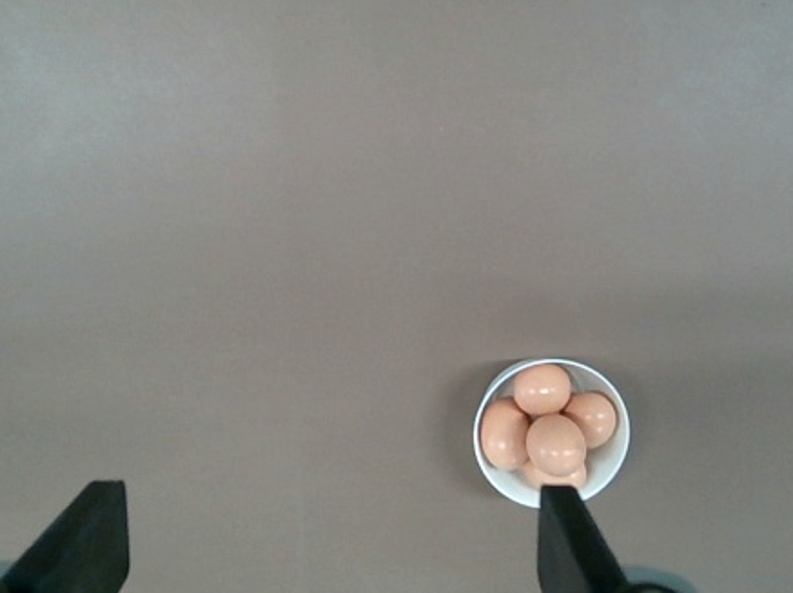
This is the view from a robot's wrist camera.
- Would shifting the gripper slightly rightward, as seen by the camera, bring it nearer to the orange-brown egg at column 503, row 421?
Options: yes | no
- yes
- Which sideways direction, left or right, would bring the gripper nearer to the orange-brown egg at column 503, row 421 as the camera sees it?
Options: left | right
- right
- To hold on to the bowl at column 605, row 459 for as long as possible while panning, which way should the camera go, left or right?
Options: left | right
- right
